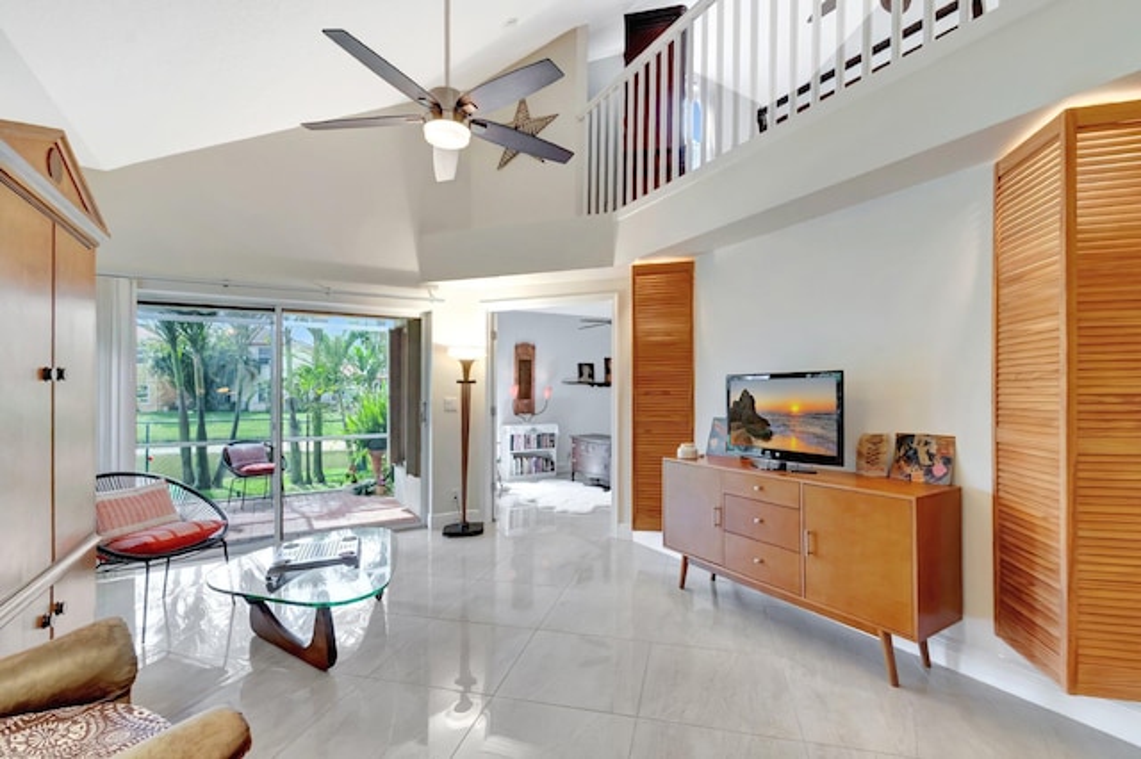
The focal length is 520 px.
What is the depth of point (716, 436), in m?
3.963
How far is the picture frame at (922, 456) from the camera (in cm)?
279.7
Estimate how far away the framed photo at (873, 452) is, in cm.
303.1
